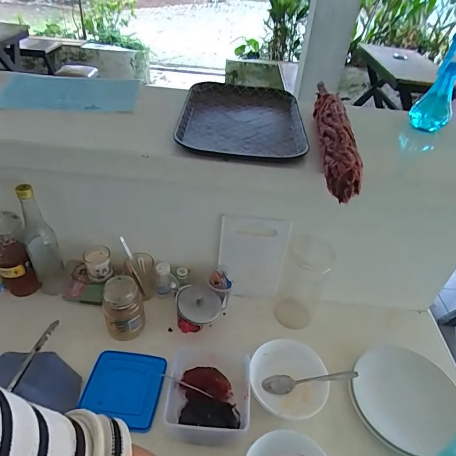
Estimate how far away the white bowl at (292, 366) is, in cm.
65.3
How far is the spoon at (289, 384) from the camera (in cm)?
65.4
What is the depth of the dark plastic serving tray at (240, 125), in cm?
73.4
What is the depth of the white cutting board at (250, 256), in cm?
75.4
